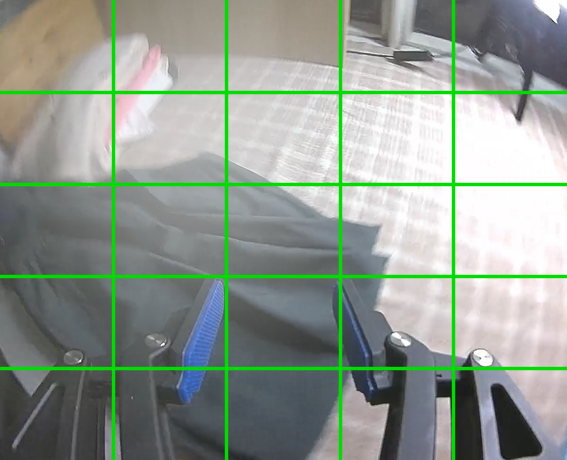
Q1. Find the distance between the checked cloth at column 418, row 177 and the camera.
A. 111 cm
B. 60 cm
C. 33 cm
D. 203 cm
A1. C

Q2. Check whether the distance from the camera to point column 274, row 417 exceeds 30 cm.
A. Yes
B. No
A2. B

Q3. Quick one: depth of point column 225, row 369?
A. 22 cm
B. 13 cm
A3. A

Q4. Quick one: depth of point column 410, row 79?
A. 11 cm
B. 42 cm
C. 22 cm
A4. B

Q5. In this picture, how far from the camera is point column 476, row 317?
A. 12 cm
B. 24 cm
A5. B

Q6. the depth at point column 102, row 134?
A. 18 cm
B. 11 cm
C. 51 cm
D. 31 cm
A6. D

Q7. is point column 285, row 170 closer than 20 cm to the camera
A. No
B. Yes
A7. A

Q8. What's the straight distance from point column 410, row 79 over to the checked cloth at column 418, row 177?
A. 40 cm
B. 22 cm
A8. B

